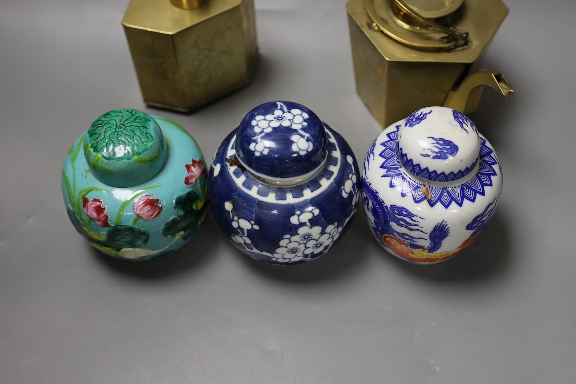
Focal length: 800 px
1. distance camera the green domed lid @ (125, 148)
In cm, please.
66.7
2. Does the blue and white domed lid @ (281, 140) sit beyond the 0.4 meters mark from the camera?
Yes.
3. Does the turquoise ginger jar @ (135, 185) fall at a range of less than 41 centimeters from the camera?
No.
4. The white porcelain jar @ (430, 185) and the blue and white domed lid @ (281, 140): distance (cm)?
13.3
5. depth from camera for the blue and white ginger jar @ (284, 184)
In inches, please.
26.2
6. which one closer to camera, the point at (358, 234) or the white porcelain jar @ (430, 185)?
white porcelain jar @ (430, 185)
